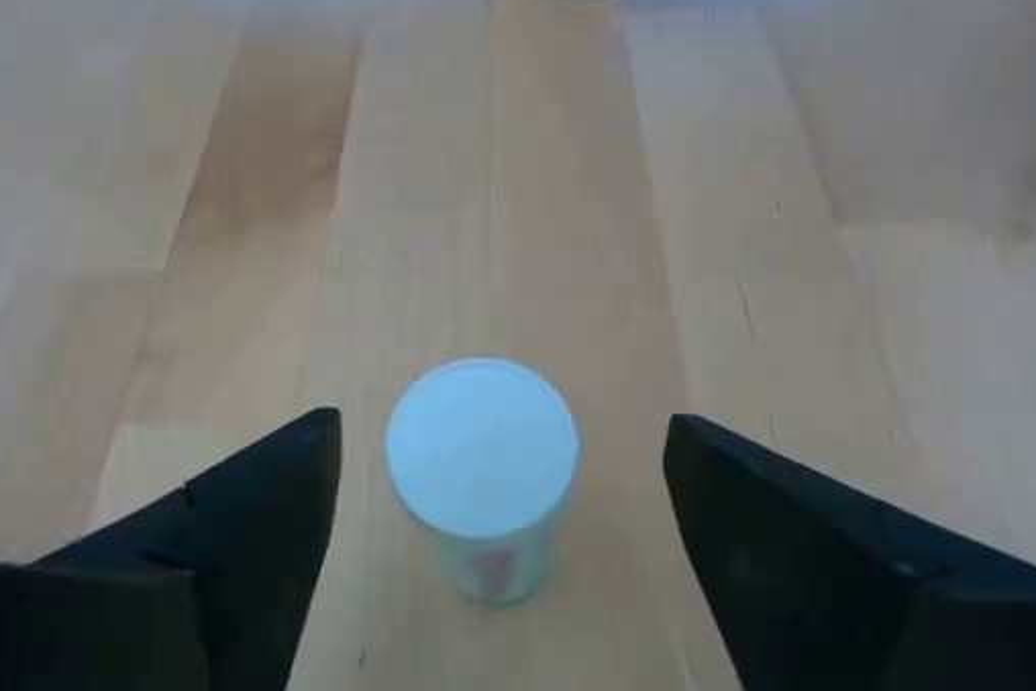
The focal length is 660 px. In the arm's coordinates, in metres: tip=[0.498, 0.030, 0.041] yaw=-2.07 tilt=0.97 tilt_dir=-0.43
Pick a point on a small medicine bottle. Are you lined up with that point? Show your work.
Small medicine bottle: at (484, 453)
Where the gripper would land if lowered straight down: (507, 445)
Gap right in the image ~ -0.003 m
Gap up in the image ~ -0.009 m
Image right, in the arm's axes = (cos(yaw), sin(yaw)) = (cos(-2.07), sin(-2.07)) = (-0.479, -0.878)
Image up, in the arm's axes = (-sin(yaw), cos(yaw)) = (0.878, -0.479)
Move = gap right * image right + gap up * image up = -0.003 * (-0.479, -0.878) + (-0.009) * (0.878, -0.479) = (-0.006, 0.007) m
New position = tip + move = (0.498, 0.030) + (-0.006, 0.007) = (0.492, 0.037) m
Distance to move = sqrt((-0.006)**2 + 0.007**2) = 0.009 m
Lined up (within 0.02 m)? 0.009 < 0.02, so yes
